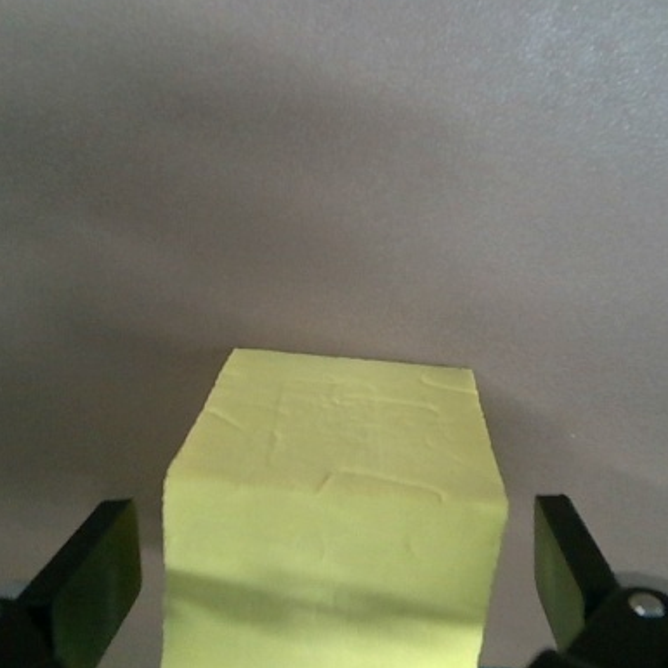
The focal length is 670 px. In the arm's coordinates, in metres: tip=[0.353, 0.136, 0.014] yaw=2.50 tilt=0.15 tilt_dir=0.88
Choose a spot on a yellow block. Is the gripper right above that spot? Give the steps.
Yellow block: pixel (334, 500)
Where the gripper would land: (338, 505)
Offset right in the image ≈ 0.003 m
Offset up in the image ≈ 0.027 m
Image right, in the arm's axes = (cos(yaw), sin(yaw)) = (cos(2.50), sin(2.50)) = (-0.801, 0.598)
Image up, in the arm's axes = (-sin(yaw), cos(yaw)) = (-0.598, -0.801)
Move = offset right × image right + offset up × image up = 0.003 × (-0.801, 0.598) + 0.027 × (-0.598, -0.801) = (-0.019, -0.020) m
Goal = tip + move = (0.353, 0.136) + (-0.019, -0.020) = (0.334, 0.116) m
Length of the move = √((-0.019)² + (-0.020)²) = 0.028 m
Lined up (within 0.02 m)? 0.028 ≥ 0.02, so no
